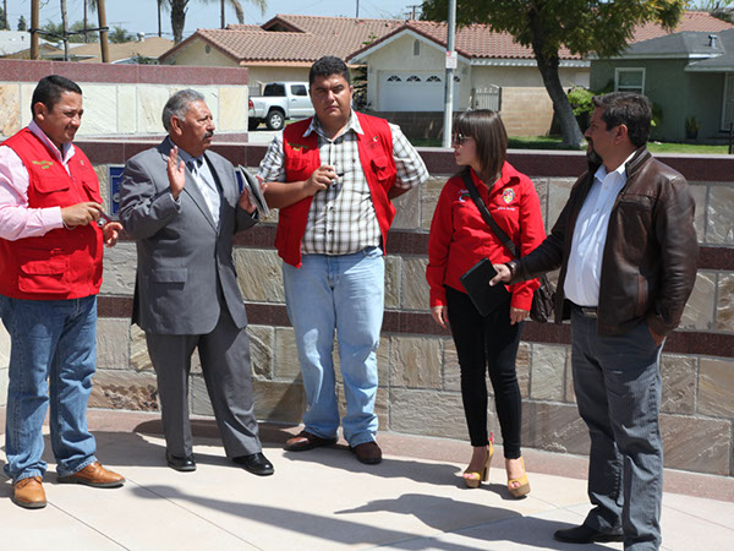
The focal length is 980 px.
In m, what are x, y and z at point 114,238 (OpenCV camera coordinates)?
(-1.25, -0.18, 4.83)

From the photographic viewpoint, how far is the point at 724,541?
4.41m

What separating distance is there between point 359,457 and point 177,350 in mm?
1166

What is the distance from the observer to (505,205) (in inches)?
189

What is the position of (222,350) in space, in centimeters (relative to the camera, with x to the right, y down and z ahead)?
(-77, 40, 521)

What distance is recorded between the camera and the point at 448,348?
5.70 metres

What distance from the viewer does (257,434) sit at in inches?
209

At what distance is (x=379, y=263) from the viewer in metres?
5.40

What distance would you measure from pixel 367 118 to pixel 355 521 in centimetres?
217

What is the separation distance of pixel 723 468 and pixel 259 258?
2883 millimetres

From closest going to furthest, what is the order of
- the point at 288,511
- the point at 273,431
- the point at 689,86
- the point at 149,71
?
the point at 288,511
the point at 273,431
the point at 149,71
the point at 689,86

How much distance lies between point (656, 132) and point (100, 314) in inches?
1276

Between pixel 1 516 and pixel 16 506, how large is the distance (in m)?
0.13

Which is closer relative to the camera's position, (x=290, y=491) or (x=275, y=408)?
(x=290, y=491)

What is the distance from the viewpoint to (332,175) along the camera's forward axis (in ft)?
16.7

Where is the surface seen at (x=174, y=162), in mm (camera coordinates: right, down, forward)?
(-944, -554, 4785)

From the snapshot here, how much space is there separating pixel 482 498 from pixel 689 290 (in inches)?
64.1

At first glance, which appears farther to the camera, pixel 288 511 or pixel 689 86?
pixel 689 86

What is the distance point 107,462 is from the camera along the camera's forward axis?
209 inches

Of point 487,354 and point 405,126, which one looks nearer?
point 487,354

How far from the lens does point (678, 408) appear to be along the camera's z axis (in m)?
5.28

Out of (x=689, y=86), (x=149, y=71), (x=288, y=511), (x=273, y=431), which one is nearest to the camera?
(x=288, y=511)

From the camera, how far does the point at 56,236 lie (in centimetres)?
453
